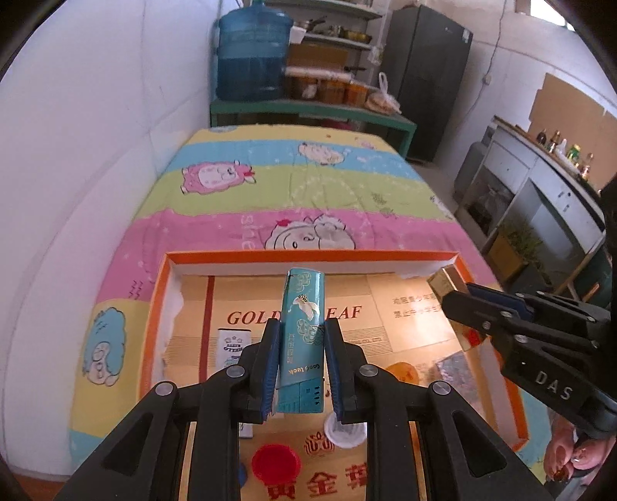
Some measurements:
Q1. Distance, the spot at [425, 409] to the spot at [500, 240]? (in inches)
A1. 54.4 inches

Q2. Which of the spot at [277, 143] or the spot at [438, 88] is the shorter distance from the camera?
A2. The spot at [277, 143]

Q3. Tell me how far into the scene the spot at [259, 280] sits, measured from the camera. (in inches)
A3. 8.4 inches

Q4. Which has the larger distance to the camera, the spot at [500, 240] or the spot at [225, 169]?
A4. The spot at [500, 240]

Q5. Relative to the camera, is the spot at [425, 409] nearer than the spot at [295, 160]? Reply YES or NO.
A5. YES

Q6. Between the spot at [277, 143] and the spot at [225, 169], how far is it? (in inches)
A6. 5.8 inches

